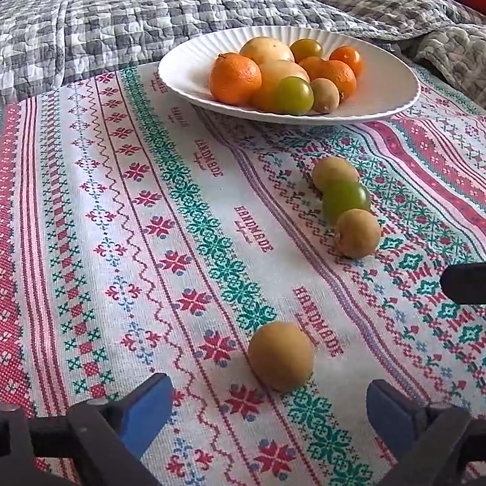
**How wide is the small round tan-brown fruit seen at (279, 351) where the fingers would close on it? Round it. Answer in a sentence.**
I'd say 3 centimetres.

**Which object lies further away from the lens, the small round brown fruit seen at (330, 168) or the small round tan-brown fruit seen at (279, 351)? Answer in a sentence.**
The small round brown fruit is deeper.

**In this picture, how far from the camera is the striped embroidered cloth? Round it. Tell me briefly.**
Depth: 21 centimetres.

